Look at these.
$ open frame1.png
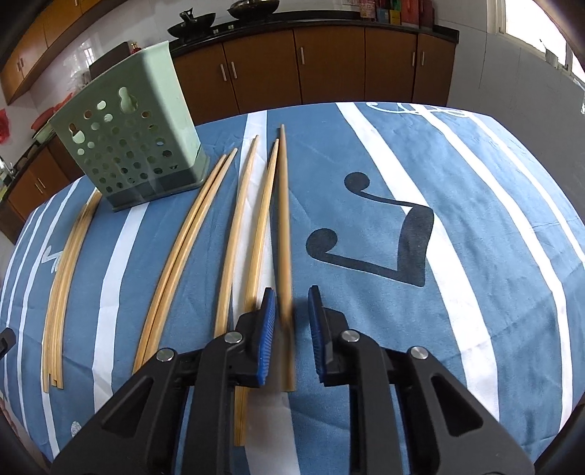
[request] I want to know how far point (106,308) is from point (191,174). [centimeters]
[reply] Approximately 14.6 centimeters
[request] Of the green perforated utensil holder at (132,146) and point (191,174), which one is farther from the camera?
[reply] Point (191,174)
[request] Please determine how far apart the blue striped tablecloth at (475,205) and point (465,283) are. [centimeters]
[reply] Approximately 8.9 centimeters
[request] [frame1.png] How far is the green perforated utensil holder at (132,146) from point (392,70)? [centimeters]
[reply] Approximately 152.4 centimeters
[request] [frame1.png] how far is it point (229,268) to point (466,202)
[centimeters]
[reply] Approximately 20.9 centimeters
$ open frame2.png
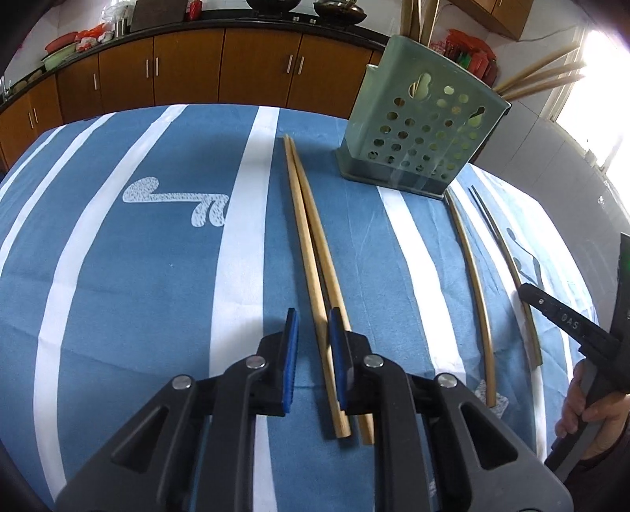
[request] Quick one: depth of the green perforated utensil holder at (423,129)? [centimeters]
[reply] Approximately 17.6 centimeters
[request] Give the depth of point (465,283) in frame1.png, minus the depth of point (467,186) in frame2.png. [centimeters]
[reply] -18.8 centimeters
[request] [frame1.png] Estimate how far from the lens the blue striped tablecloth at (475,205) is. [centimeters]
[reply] Approximately 15.7 centimeters
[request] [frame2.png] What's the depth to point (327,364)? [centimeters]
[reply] Approximately 11.8 centimeters
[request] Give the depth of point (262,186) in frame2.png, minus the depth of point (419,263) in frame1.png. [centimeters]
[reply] 5.4 centimeters
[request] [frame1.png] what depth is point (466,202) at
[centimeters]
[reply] Approximately 16.1 centimeters
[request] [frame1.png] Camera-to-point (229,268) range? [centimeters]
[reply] Approximately 14.3 centimeters
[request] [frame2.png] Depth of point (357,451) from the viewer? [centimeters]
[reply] Approximately 9.4 centimeters
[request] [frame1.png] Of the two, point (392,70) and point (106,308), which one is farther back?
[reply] Point (392,70)
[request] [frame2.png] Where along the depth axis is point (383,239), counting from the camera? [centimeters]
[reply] Approximately 18.5 centimeters
